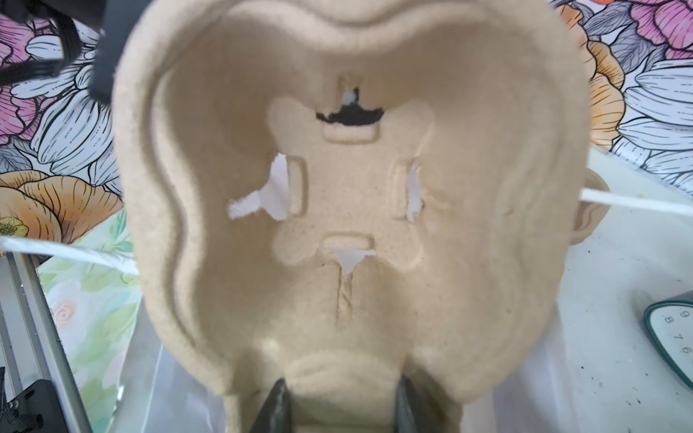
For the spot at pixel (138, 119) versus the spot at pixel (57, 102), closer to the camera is the spot at pixel (138, 119).
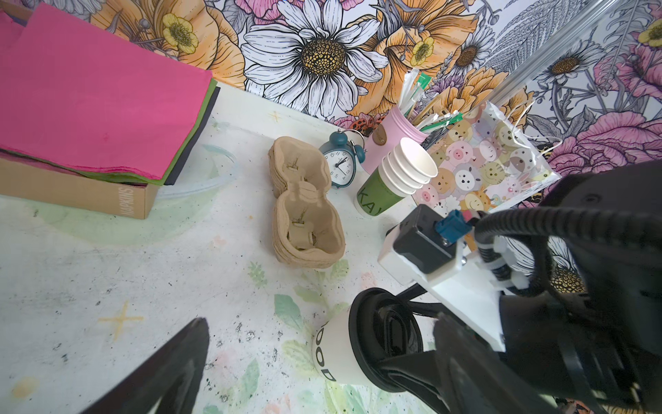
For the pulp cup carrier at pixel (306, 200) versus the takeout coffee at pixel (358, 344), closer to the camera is the takeout coffee.
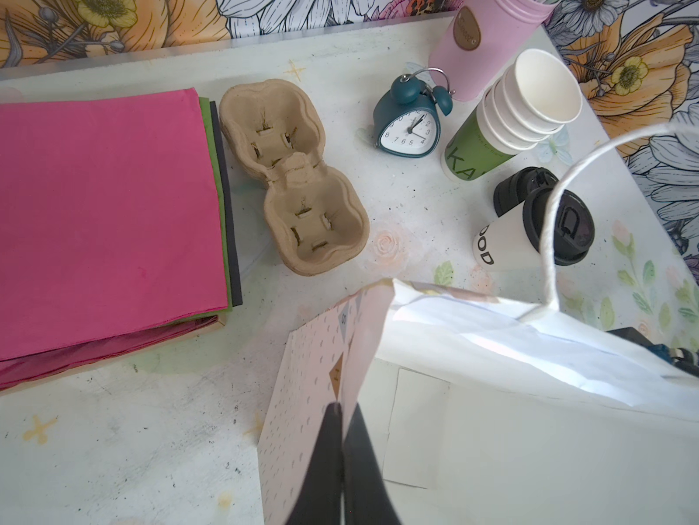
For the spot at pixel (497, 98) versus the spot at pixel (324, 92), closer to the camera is the spot at pixel (497, 98).
